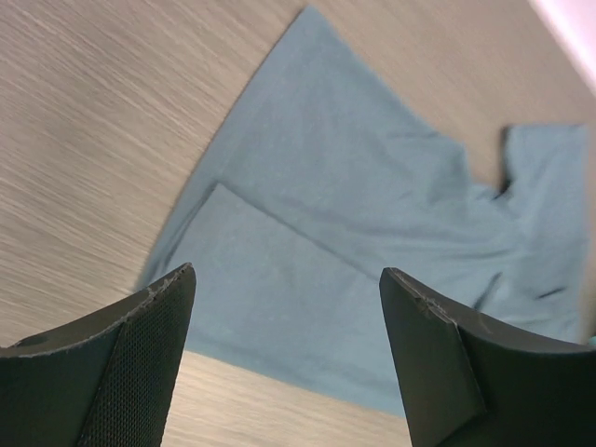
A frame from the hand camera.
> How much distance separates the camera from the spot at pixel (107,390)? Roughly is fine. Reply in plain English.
The estimated depth of the spot at pixel (107,390) from the camera is 8 centimetres.
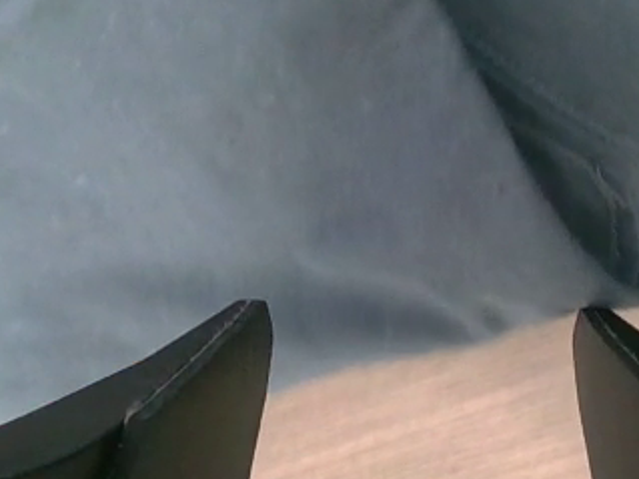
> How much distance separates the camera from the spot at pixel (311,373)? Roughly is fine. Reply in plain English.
The estimated depth of the spot at pixel (311,373) from the camera is 19 centimetres.
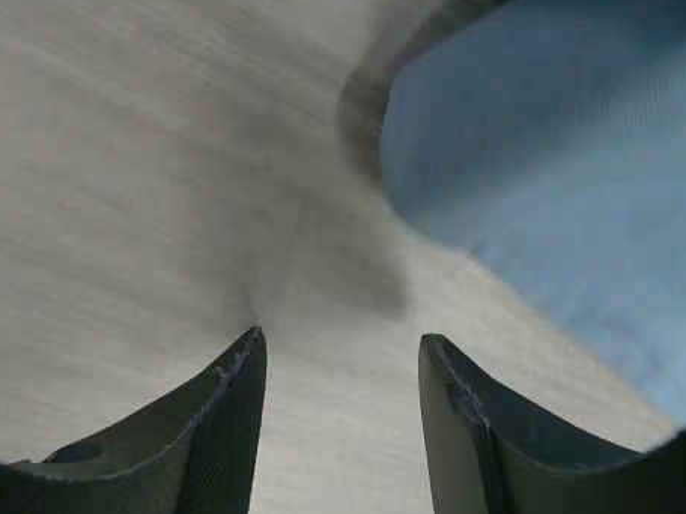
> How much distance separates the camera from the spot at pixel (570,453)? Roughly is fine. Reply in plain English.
The estimated depth of the spot at pixel (570,453) from the camera is 7 centimetres.
